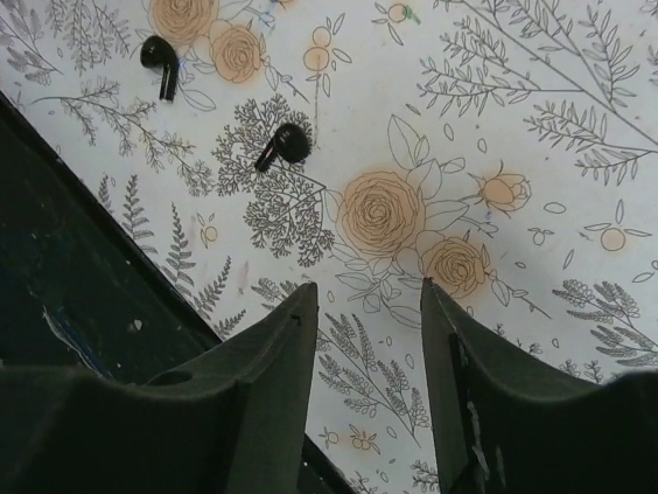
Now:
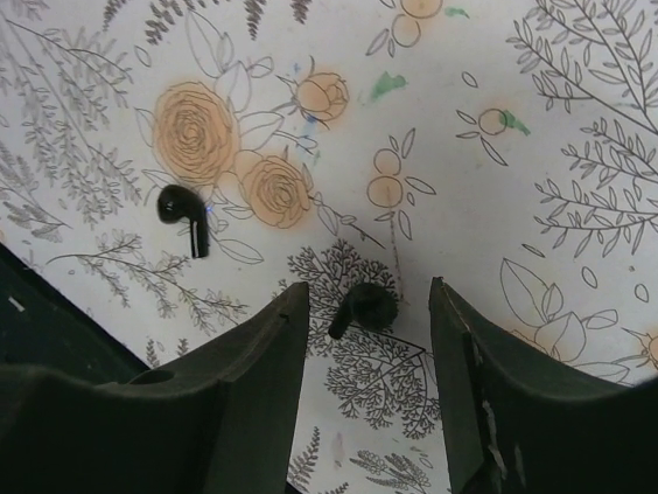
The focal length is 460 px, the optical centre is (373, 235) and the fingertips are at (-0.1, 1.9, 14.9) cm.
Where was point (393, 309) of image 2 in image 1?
[306, 148]
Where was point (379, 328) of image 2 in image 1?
[293, 161]
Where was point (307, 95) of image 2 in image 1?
out of view
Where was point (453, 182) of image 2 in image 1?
[364, 55]
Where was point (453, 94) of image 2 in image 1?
out of view
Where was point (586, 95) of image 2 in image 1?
out of view
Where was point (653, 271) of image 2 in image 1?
[491, 129]
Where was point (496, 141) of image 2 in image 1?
[398, 27]
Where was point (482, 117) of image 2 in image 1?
[391, 9]
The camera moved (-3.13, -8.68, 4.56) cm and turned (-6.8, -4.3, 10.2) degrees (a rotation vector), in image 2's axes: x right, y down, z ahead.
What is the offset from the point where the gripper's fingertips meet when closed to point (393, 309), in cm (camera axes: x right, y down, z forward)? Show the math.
Match in image 1: (306, 148)
Lens distortion: small
Corrected for the turn = (306, 148) rotated by (6.8, 4.3, -10.2) degrees = (320, 102)
Shift in y = 102 - 309 = -207 px
Pixels from centre = 102 - 235 = -133 px
Depth = (focal length · move down - pixels from centre · move ahead) / shift = (460 · (-8.68) - (-133) · 4.56) / (-207) = (-3992.8 - (-606.48)) / (-207) = -3386.32 / (-207) = 16.4 cm
Right of the camera = (x - centre x) · depth / focal length = (393 - 373) · 16.4 / 460 = 0.7 cm
Down from the camera = (y - centre y) · depth / focal length = (309 - 235) · 16.4 / 460 = 2.6 cm
Offset = (right, down, depth) - fingertips = (0.7, 2.6, 16.4) - (-0.1, 1.9, 14.9) = (0.8, 0.7, 1.5) cm
Would the fingertips close on that exact spot? maybe
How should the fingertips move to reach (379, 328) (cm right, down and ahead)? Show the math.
Match in image 1: (293, 161)
Lens distortion: small
Corrected for the turn = (293, 161) rotated by (6.8, 4.3, -10.2) degrees = (310, 118)
Shift in y = 118 - 328 = -210 px
Pixels from centre = 118 - 235 = -117 px
Depth = (focal length · move down - pixels from centre · move ahead) / shift = (460 · (-8.68) - (-117) · 4.56) / (-210) = (-3992.8 - (-533.52)) / (-210) = -3459.28 / (-210) = 16.5 cm
Right of the camera = (x - centre x) · depth / focal length = (379 - 373) · 16.5 / 460 = 0.2 cm
Down from the camera = (y - centre y) · depth / focal length = (328 - 235) · 16.5 / 460 = 3.3 cm
Offset = (right, down, depth) - fingertips = (0.2, 3.3, 16.5) - (-0.1, 1.9, 14.9) = (0.3, 1.4, 1.6) cm
Would the fingertips close on that exact spot? no
